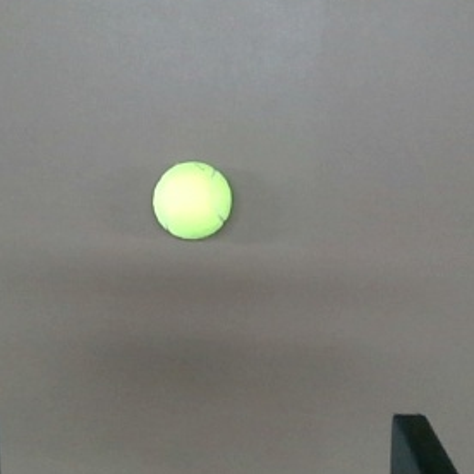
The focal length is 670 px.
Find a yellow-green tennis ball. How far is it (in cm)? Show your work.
Pixel: (193, 200)
Endpoints: (153, 200), (230, 200)
Size in the image = 230 − 153 = 77 px
True size ≈ 6.5 cm
Depth = focal length × true size ÷ size in the image = 670 × 6.5 ÷ 77 = 56.6 cm
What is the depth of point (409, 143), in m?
0.596
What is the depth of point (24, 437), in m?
0.617
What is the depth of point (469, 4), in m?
0.586
